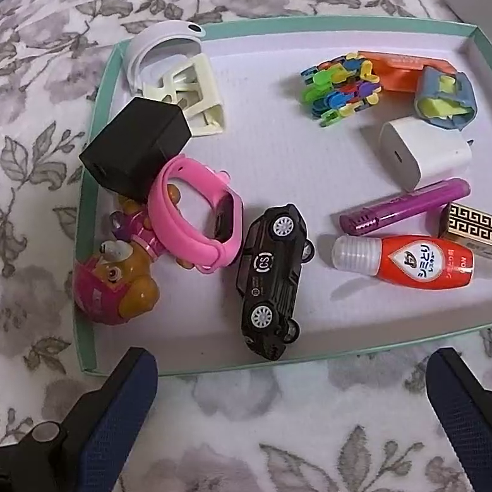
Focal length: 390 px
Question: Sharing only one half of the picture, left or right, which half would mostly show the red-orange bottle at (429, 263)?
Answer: right

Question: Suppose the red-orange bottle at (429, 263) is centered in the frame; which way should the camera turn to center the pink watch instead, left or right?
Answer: left

